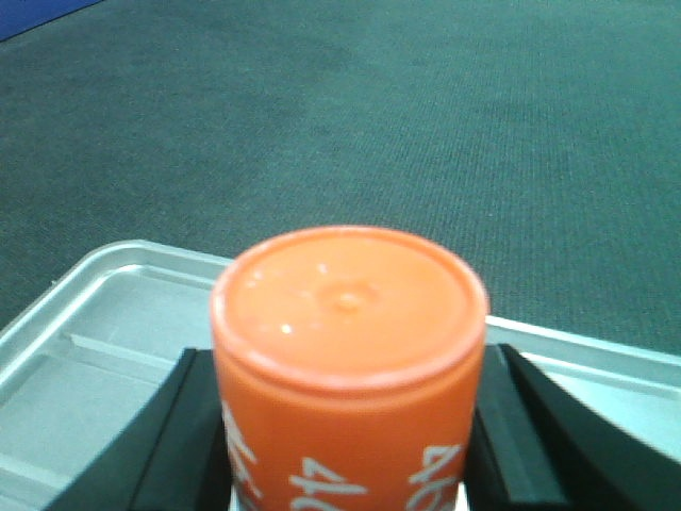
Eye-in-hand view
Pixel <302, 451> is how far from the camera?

0.070m.

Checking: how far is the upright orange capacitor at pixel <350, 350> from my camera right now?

0.071m.

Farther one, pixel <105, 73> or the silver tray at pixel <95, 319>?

Pixel <105, 73>.

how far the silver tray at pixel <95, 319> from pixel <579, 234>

0.200m.

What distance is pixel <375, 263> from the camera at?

0.087m.

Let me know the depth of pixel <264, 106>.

0.334m.

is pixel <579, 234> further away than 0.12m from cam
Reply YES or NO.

YES.

